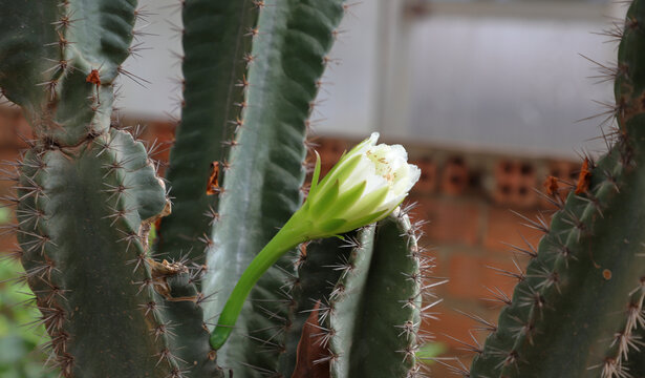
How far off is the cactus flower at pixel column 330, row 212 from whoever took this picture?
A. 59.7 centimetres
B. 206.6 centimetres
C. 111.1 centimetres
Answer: A.
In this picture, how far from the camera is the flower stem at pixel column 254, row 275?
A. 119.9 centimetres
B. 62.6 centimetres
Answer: B.
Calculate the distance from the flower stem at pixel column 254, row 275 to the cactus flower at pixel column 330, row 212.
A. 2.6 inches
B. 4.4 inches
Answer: A.
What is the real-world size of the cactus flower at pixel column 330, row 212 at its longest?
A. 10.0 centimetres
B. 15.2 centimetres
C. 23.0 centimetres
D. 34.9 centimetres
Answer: B.
